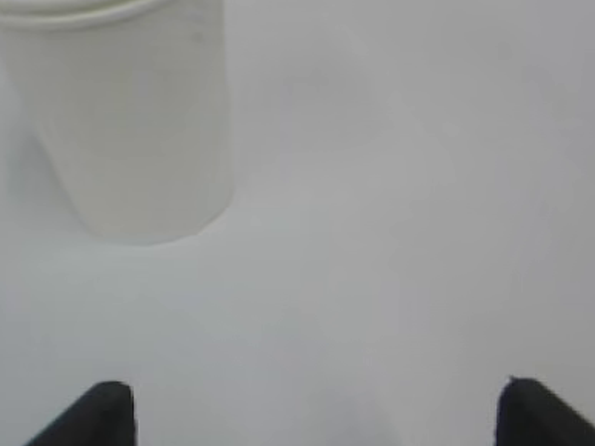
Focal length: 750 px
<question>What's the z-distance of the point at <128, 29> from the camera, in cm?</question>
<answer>approximately 17.7 cm</answer>
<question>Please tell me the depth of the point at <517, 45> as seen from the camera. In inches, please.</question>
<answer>approximately 12.1 in</answer>
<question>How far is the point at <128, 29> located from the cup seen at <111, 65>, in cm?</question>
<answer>approximately 1.0 cm</answer>
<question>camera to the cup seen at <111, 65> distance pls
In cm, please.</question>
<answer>approximately 18.3 cm</answer>
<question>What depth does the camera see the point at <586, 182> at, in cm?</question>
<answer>approximately 23.8 cm</answer>
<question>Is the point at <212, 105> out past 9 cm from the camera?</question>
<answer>yes</answer>
